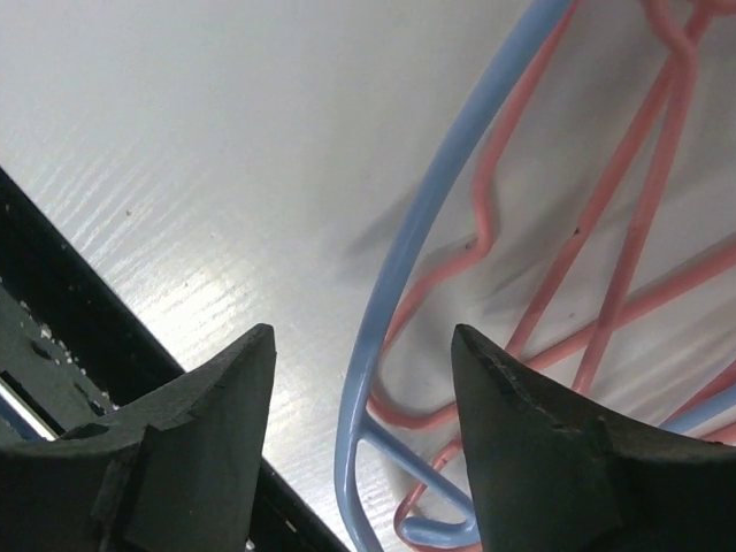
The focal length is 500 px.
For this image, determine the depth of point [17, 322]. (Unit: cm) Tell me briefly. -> Along the camera's viewing axis, point [17, 322] is 20.6cm out.
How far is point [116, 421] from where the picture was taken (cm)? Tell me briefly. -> Measured from the camera, point [116, 421] is 7.8cm away.
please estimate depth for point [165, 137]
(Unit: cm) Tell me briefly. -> The camera is separated from point [165, 137] by 15.9cm.
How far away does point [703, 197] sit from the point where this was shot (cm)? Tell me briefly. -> In this image, the depth of point [703, 197] is roughly 12.7cm.
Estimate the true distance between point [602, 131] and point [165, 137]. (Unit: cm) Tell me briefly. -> The distance separating point [602, 131] and point [165, 137] is roughly 13.0cm.
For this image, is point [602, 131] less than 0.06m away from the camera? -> No
